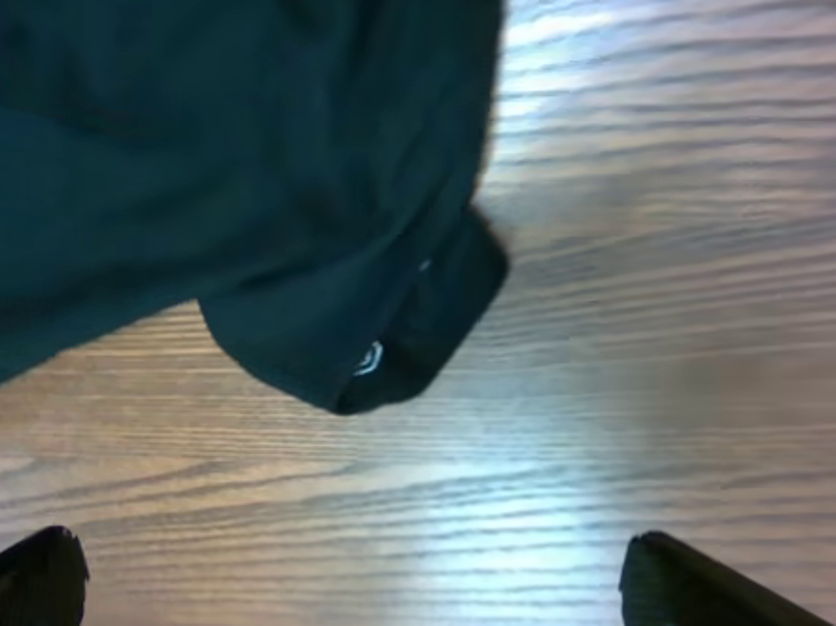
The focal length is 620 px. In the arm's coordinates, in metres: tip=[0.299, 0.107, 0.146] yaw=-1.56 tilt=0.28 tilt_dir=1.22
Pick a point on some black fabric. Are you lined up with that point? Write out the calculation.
Black fabric: pixel (48, 167)
Where the gripper would land: (460, 304)
Offset right in the picture ≈ -0.181 m
Offset up in the picture ≈ 0.048 m
Picture right, in the arm's axes = (cos(yaw), sin(yaw)) = (cos(-1.56), sin(-1.56)) = (0.011, -1.000)
Picture up, in the arm's axes = (-sin(yaw), cos(yaw)) = (1.000, 0.011)
Move = offset right × picture right + offset up × picture up = -0.181 × (0.011, -1.000) + 0.048 × (1.000, 0.011) = (0.046, 0.182) m
New position = tip + move = (0.299, 0.107) + (0.046, 0.182) = (0.345, 0.289) m
Distance to move = √(0.046² + 0.182²) = 0.188 m
Lined up (within 0.02 m)? 0.188 ≥ 0.02, so no
